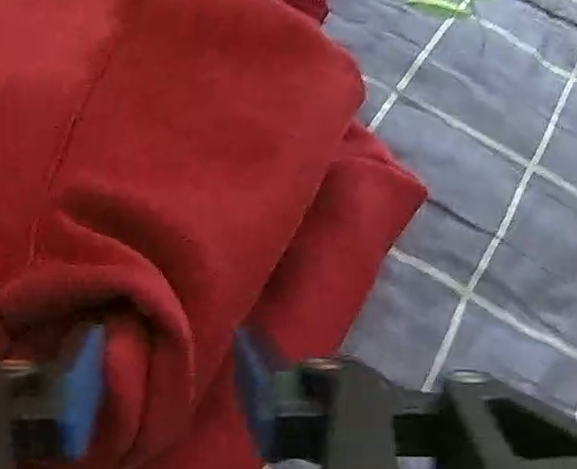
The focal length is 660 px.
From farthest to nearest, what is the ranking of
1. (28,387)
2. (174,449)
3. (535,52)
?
1. (535,52)
2. (174,449)
3. (28,387)

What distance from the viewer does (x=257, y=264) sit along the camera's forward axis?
196mm

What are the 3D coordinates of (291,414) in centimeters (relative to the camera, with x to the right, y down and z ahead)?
(0.1, 2.6, 9.4)

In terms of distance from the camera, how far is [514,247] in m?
0.26

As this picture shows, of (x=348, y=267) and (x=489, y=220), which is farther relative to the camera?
(x=489, y=220)

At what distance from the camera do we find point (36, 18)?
23.8 cm

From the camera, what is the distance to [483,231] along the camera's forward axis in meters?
0.26

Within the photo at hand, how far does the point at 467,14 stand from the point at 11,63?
217mm

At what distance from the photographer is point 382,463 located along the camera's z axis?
0.07 meters

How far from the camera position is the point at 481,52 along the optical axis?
0.984 ft

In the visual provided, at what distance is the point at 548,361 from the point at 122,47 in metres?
0.20

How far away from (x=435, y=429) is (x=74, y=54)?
0.634ft

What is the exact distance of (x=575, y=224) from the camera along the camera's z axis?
27.1cm

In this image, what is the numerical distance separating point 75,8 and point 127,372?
6.10 inches

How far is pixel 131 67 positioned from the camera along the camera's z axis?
0.23 metres

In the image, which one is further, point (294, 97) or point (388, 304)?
point (388, 304)

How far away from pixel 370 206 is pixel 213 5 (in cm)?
9.0

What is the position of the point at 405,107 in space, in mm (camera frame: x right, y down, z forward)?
(51, -53, 278)

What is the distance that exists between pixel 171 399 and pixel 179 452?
26 mm

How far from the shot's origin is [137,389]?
0.17m

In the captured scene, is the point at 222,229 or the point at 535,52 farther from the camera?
the point at 535,52

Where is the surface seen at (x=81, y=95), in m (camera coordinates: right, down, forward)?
(-0.072, -0.049, 0.221)

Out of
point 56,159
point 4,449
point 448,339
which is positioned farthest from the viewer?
point 448,339
